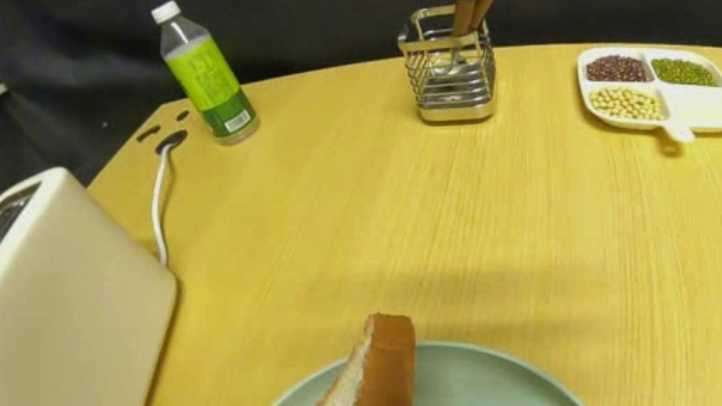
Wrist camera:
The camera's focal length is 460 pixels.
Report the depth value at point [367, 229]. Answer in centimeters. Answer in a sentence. Its depth is about 36.3 cm.
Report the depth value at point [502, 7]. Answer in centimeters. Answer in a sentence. Its depth is about 54.7 cm.
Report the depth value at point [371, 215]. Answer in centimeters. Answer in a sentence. Its depth is about 37.6 cm.
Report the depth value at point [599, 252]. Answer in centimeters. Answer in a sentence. Its depth is about 27.6 cm.
